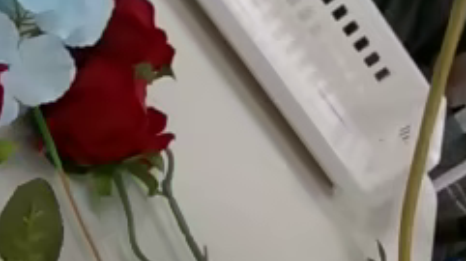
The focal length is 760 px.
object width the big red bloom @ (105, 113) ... 6.5 cm
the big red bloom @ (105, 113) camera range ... 46.7 cm
